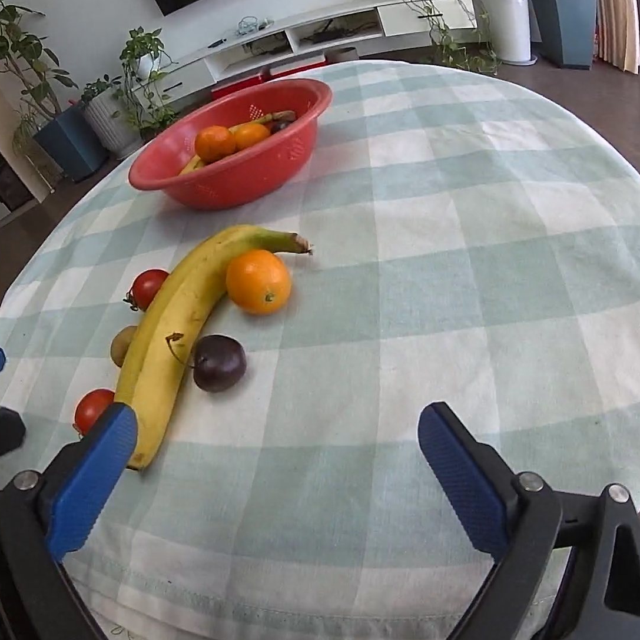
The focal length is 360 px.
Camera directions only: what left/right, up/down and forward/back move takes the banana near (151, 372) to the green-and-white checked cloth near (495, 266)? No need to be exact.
right 18 centimeters, up 6 centimeters, back 0 centimeters
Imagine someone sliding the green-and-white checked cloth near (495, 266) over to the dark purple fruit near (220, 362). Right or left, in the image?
left
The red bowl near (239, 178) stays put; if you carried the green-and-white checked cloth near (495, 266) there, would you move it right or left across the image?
left
